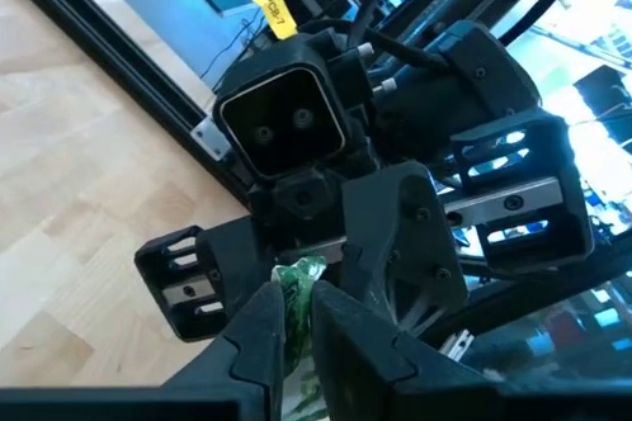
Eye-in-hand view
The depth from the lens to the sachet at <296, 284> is 4 inches.
